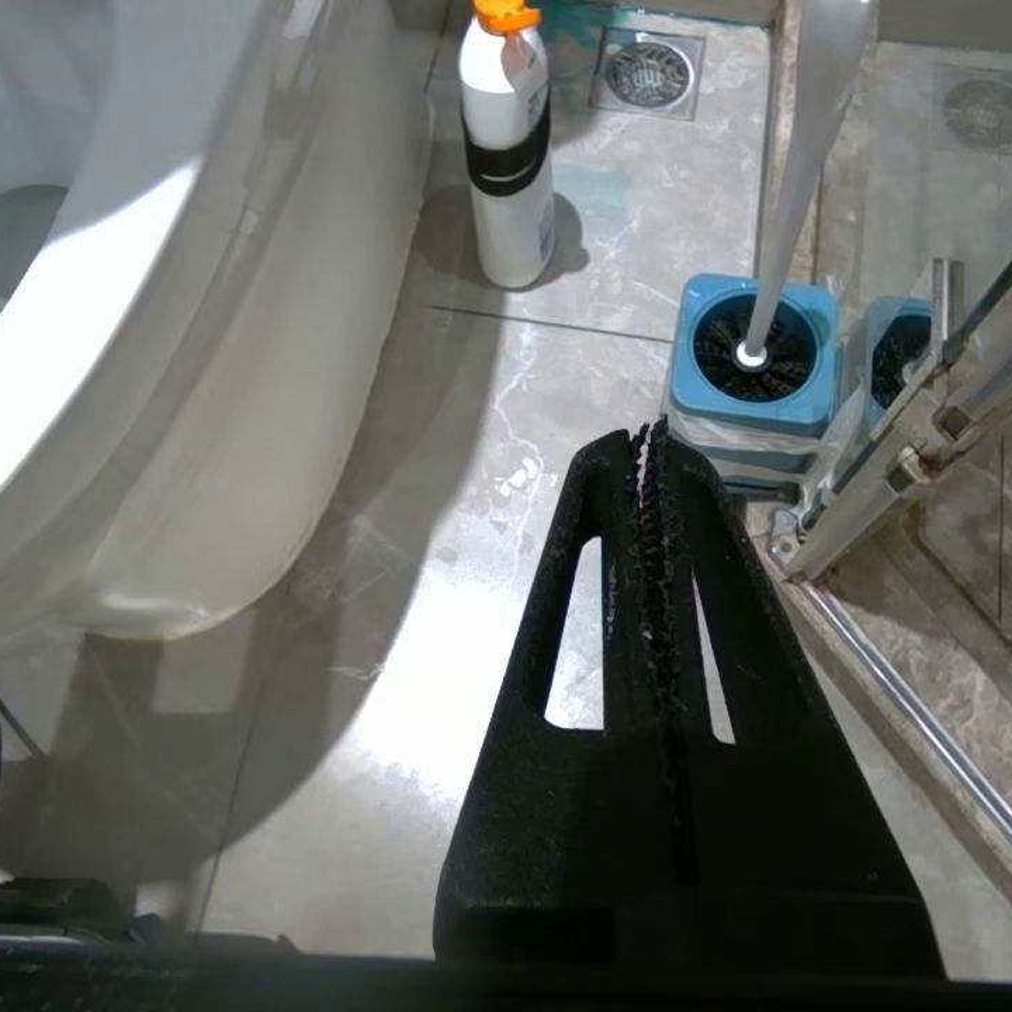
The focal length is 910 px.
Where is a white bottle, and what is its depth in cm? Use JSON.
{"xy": [503, 72], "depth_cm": 53.1}
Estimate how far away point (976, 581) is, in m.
0.627
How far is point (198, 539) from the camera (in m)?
0.516
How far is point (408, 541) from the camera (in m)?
0.689
